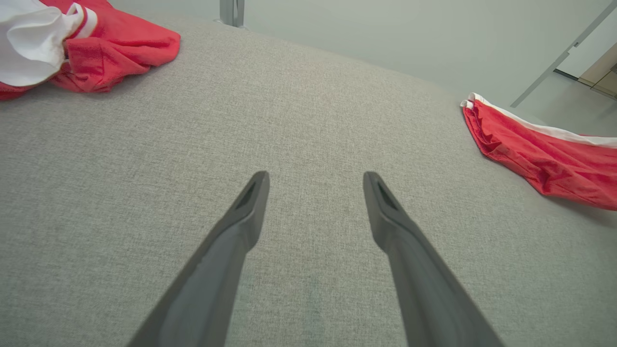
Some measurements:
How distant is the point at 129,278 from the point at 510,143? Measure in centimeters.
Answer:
41.4
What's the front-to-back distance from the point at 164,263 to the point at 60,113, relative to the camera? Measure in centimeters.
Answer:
3.4
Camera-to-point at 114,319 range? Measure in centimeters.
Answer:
13.5
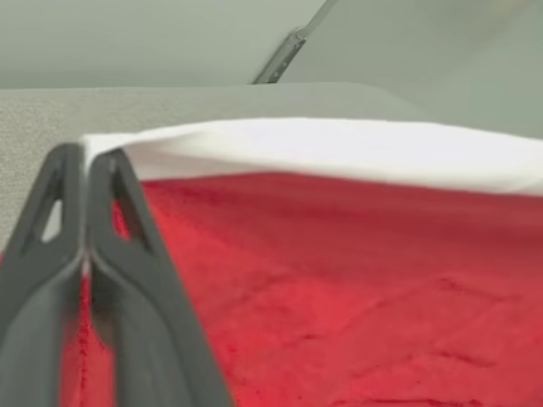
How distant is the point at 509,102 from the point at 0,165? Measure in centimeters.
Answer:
180.7
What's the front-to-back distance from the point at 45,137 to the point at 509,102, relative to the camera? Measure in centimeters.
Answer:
158.8
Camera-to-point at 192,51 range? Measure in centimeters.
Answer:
79.2
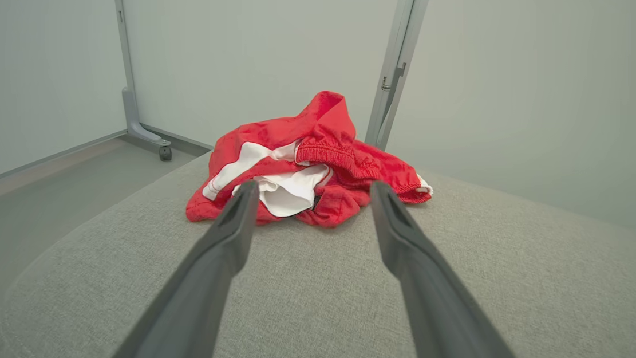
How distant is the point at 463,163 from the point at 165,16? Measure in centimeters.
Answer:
97.7
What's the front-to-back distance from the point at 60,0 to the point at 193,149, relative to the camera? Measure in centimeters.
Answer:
33.6
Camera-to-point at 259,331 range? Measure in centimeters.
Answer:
21.5
